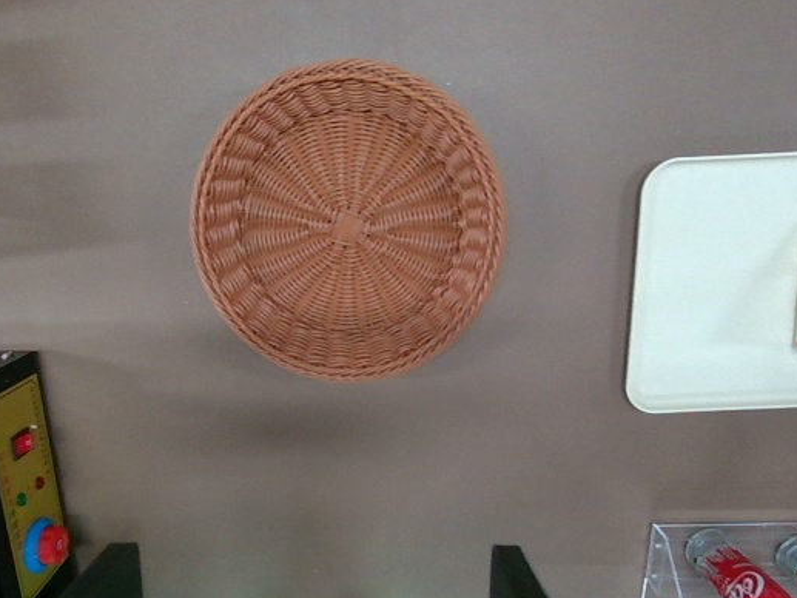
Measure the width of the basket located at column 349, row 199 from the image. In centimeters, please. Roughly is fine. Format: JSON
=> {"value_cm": 29}
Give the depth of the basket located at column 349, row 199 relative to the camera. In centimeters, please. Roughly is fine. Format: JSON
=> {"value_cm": 59}
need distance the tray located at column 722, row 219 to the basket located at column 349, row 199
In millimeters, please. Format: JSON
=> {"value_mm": 375}
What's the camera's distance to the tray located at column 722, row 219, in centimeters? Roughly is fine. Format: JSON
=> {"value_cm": 60}
